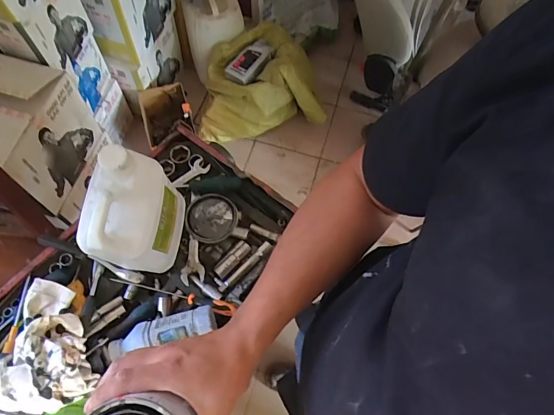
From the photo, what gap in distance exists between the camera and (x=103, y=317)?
26.20 inches

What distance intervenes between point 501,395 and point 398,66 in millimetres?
1684

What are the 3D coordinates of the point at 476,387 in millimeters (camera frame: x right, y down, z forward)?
(106, 96, 210)

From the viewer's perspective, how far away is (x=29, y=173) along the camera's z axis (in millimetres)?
1068

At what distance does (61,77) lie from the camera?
1.095 m

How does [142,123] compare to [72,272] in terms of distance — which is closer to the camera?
[72,272]

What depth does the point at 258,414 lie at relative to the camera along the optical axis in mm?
1297

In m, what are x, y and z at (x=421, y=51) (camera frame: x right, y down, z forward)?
(0.399, -0.432, 1.093)

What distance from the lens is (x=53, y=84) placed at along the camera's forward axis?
1.077m

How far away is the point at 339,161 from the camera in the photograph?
1.772 meters

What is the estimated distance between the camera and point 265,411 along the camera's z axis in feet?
4.272

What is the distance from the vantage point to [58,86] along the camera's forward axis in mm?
1092

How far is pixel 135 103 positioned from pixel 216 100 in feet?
1.208

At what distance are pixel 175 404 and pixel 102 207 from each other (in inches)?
10.66

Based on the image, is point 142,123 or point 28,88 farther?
point 142,123

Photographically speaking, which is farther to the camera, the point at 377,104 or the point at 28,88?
the point at 377,104

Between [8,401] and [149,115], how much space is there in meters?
1.338

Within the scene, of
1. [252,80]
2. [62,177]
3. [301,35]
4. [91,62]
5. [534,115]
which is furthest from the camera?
[301,35]

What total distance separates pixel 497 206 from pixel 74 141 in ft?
4.245

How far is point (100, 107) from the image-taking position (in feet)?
4.859

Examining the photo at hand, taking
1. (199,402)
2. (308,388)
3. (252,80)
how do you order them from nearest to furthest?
(199,402), (308,388), (252,80)

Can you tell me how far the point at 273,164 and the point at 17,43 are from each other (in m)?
1.007

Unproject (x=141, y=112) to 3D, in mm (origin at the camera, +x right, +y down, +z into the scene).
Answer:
(-590, -415, 1693)
